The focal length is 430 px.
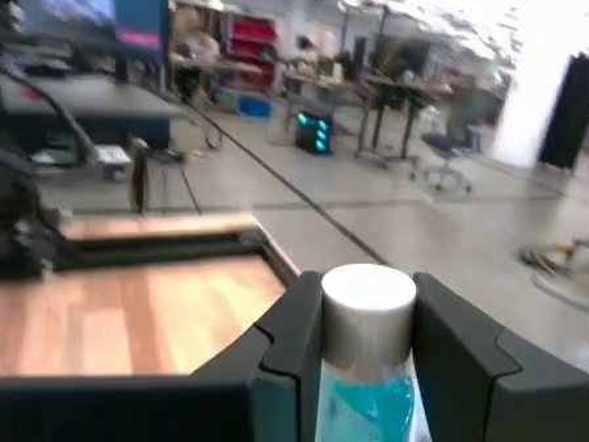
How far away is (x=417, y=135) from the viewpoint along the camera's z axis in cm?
547.2

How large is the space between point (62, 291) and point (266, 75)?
591.8 cm

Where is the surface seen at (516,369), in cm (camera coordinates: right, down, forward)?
(3.1, 2.1, 5.8)

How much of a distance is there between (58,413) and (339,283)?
6.7cm

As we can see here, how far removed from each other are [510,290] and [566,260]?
870mm

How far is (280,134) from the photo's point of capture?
5.727 meters

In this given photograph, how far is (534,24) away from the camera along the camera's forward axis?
4949 millimetres

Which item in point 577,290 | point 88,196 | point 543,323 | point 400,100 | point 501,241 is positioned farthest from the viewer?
point 400,100

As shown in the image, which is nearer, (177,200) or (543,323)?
(543,323)

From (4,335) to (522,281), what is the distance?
2845mm

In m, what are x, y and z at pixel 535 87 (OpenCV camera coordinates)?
(3.060, -1.699, 5.162)

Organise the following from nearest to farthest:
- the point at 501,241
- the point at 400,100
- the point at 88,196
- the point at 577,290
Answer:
the point at 577,290 → the point at 88,196 → the point at 501,241 → the point at 400,100

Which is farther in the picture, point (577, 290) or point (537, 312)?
point (577, 290)

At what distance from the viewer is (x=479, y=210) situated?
390.0 cm

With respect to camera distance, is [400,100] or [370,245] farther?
[400,100]

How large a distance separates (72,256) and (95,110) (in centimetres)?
50.0

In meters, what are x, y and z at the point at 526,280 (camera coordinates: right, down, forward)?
(1.528, 0.388, 2.700)

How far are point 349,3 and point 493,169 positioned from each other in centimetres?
285.9

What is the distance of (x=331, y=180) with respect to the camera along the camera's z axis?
417.2cm

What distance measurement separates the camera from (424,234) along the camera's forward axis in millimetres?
3202

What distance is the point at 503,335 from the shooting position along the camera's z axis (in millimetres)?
69

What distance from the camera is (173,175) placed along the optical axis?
370.0 centimetres

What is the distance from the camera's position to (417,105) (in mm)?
4853
